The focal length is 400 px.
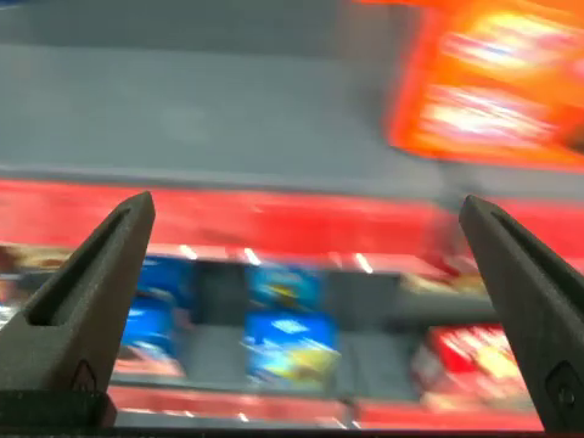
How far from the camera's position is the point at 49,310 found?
0.264ft

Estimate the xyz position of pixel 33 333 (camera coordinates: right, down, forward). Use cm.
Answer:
(-4.8, 2.1, 7.2)

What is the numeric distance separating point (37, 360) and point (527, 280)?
102 millimetres

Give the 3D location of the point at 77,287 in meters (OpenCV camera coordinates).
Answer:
(-0.048, 0.015, 0.087)

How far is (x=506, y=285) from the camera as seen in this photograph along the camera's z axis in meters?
0.102

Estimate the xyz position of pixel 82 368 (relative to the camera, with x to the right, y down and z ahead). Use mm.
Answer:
(-41, 29, 76)

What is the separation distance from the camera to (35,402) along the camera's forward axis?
60 millimetres

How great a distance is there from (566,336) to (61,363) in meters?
0.095

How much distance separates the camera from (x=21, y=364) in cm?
6.6

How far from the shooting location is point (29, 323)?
2.97 inches

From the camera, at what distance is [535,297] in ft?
0.294

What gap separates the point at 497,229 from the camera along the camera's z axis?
10.8cm

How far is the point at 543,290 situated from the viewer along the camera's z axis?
0.287ft

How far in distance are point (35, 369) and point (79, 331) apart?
0.010 metres

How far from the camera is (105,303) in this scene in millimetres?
88
